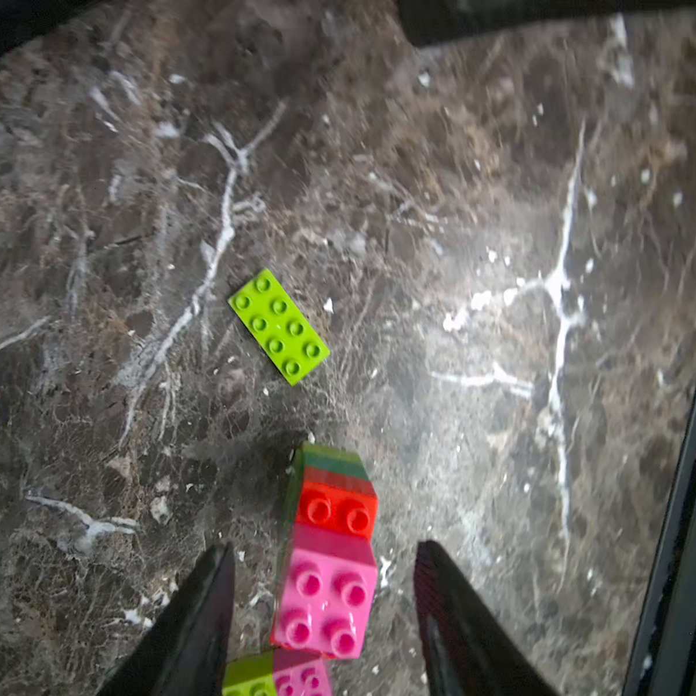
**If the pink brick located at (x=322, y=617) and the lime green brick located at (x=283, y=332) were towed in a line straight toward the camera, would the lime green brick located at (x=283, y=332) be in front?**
no

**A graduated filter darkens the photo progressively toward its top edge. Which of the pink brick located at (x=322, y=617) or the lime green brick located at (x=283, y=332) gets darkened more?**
the lime green brick

